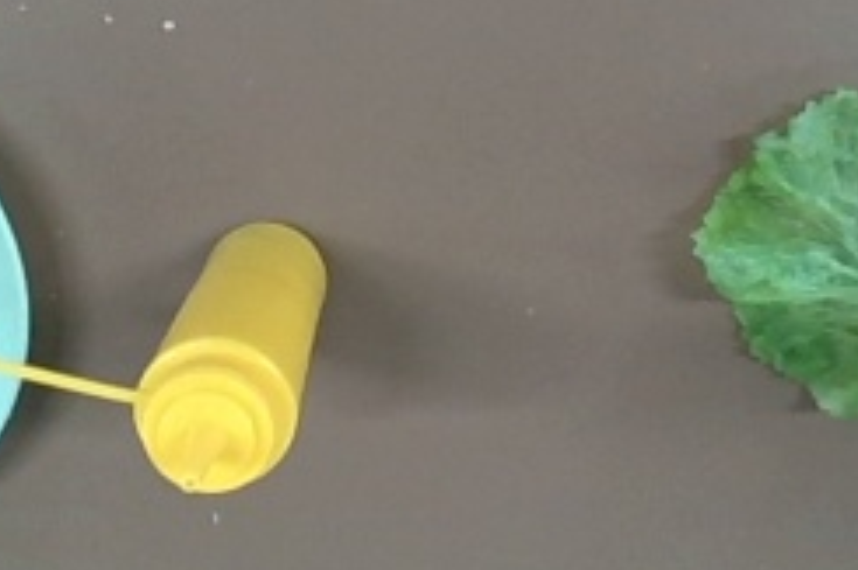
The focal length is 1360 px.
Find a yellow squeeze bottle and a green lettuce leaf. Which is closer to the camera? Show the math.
Yellow squeeze bottle: at (222, 389), depth ≈ 38.2 cm
Green lettuce leaf: at (852, 239), depth ≈ 50.3 cm
Depths: 38.2 < 50.3
Closer to the camera: yellow squeeze bottle
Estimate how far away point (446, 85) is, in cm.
51.2
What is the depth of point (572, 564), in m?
0.558
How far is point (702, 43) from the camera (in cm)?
50.6
